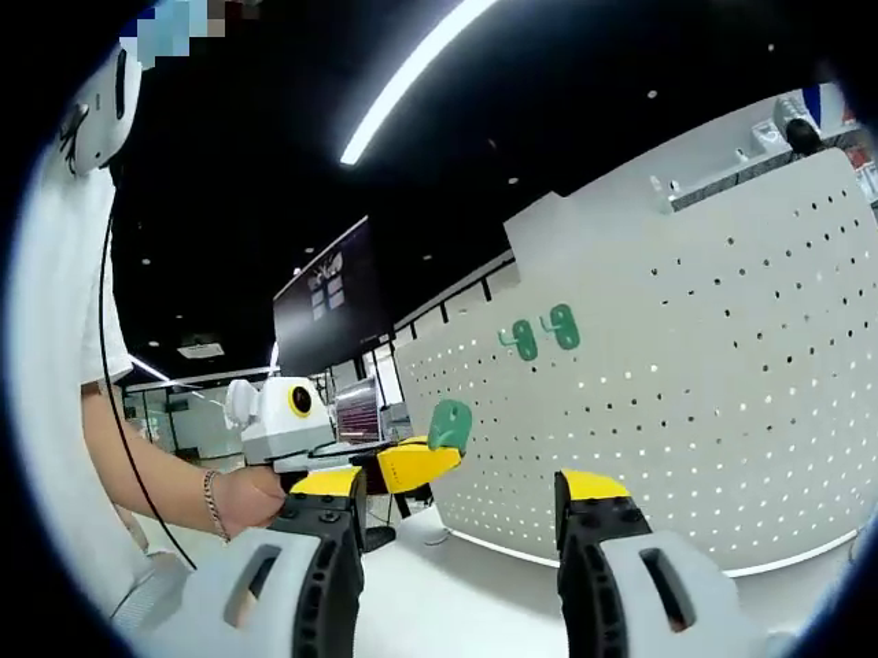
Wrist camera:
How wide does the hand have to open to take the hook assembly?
25 millimetres
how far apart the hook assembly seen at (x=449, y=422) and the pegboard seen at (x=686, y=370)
197 millimetres
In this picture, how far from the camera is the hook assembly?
174 millimetres
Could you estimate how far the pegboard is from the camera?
184 millimetres
